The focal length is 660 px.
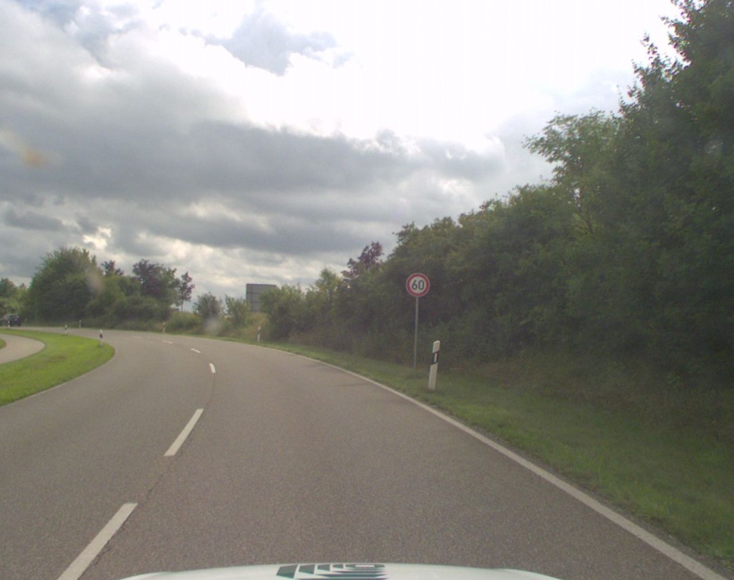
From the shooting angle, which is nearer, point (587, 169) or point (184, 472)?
point (184, 472)

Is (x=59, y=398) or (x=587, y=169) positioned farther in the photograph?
(x=587, y=169)

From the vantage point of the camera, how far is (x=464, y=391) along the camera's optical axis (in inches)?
544

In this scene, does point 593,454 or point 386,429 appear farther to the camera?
point 386,429

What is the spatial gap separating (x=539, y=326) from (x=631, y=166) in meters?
6.43

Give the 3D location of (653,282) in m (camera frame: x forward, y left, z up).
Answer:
(10.87, -4.52, 0.10)

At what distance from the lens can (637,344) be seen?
13.4 meters

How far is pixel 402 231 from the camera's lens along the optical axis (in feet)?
82.6

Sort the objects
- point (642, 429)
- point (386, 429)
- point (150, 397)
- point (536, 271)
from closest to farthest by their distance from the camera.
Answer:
point (386, 429), point (642, 429), point (150, 397), point (536, 271)

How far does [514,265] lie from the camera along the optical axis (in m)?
18.2

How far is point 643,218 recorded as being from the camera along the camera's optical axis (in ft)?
34.2

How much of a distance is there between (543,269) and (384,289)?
12.4m

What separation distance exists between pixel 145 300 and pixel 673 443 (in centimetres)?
7571

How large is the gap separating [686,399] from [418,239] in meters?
12.8

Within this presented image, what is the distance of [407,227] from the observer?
2531 centimetres

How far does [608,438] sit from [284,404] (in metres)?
5.46

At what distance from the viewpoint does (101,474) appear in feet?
21.1

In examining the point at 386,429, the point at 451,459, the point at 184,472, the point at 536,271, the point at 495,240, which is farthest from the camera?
the point at 495,240

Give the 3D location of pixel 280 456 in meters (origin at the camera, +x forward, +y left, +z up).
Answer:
(7.10, 0.96, -1.80)

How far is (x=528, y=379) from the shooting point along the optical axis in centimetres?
1464

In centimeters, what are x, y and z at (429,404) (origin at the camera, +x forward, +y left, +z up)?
(1122, -103, -193)

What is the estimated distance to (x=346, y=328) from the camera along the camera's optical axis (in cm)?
3323

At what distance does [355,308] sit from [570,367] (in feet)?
61.2
